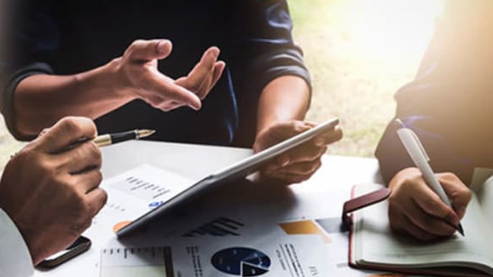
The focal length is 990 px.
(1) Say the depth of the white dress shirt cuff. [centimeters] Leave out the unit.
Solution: 84.0
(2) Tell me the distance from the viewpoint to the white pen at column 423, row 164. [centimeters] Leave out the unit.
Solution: 99.5
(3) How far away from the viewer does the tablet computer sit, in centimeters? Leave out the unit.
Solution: 88.1
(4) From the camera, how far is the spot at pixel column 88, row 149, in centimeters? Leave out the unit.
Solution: 89.5
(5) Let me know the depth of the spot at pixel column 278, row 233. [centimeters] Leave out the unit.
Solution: 98.9
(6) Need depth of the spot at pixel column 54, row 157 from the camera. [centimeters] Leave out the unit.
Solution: 88.1
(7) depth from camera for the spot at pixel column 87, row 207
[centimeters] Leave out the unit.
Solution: 88.6
